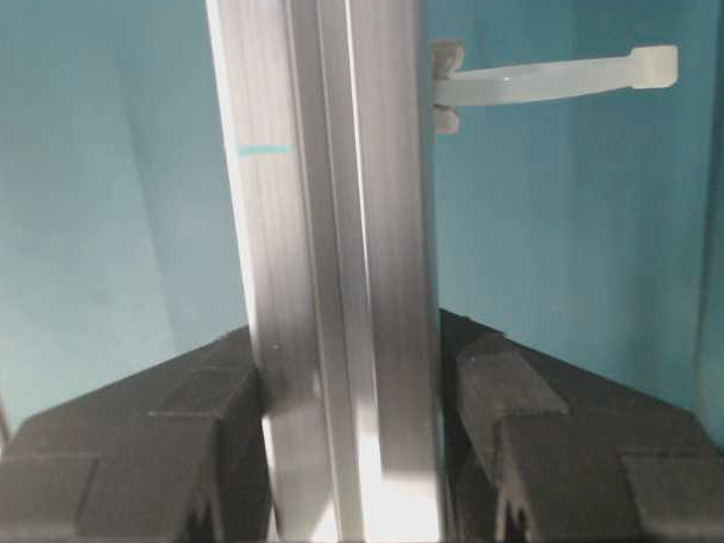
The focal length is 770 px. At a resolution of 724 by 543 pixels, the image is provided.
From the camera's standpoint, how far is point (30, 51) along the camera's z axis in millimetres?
450

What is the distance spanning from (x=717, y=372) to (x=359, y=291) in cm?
42.0

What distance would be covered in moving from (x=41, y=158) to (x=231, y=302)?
146 mm

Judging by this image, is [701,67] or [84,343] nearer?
[701,67]

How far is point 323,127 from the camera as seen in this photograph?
0.11 metres

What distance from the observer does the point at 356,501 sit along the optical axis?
0.406 feet

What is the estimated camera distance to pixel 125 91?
45.3 cm

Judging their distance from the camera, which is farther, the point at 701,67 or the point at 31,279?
the point at 31,279

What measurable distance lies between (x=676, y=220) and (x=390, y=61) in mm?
376

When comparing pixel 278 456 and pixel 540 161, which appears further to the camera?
pixel 540 161

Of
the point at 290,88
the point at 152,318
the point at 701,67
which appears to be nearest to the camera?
the point at 290,88

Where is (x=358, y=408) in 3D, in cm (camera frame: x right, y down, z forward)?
(-0.1, 2.1, 12.0)

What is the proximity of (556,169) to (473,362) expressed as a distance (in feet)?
1.14

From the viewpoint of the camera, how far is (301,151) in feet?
0.36

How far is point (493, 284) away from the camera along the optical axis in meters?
0.47

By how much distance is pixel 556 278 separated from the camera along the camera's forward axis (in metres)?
0.46

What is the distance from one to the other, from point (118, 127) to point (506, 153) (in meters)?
0.23

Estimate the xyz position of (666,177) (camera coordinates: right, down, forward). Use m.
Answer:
(0.171, -0.053, 0.431)

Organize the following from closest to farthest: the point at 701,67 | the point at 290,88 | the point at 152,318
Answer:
the point at 290,88, the point at 701,67, the point at 152,318

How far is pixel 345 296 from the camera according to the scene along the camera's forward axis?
11.7 cm

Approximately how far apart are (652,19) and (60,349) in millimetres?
420

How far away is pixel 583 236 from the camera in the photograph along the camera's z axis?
44.9 cm

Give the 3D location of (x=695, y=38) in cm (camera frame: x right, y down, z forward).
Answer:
(17.5, -12.2, 40.5)
